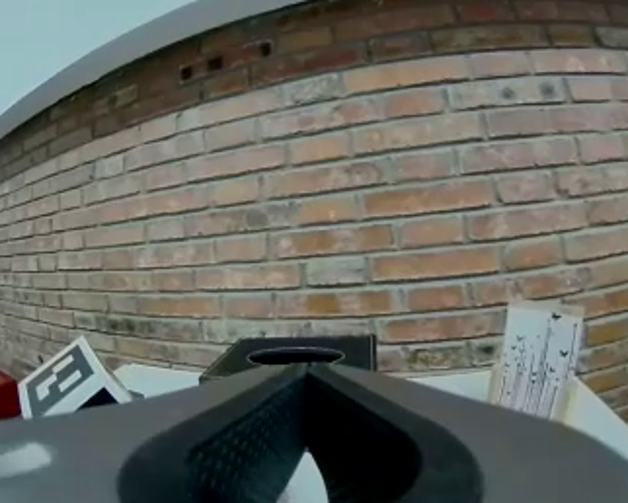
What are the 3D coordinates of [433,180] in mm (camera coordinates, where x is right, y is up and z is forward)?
(218, 126, 501)

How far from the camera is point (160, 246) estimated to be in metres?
0.644

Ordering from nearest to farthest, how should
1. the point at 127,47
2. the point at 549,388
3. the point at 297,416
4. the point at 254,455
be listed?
the point at 254,455, the point at 297,416, the point at 549,388, the point at 127,47

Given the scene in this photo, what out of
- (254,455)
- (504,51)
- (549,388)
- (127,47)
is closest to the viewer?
(254,455)

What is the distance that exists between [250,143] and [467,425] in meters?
0.587

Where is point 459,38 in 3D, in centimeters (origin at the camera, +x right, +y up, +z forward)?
(28.5, 40.3, 44.8)

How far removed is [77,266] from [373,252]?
0.827 meters

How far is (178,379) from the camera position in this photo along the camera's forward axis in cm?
52.7

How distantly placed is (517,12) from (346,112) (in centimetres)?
42.2

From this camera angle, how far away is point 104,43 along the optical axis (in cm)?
46.0

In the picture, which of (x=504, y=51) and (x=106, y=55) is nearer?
(x=504, y=51)

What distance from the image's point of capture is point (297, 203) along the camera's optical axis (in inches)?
22.02

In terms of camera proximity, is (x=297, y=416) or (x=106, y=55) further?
(x=106, y=55)

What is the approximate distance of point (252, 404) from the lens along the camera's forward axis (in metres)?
0.083

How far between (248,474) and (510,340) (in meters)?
0.366

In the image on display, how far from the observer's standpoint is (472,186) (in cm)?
48.6

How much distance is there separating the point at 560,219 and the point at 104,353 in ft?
3.827

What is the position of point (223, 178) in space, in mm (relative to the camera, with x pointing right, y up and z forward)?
(-190, 151, 586)

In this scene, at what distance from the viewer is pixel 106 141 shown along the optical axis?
651 mm

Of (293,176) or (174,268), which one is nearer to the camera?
(293,176)

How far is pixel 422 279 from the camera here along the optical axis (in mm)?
529

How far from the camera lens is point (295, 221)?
0.564 meters

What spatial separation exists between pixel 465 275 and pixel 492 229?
3.88 inches
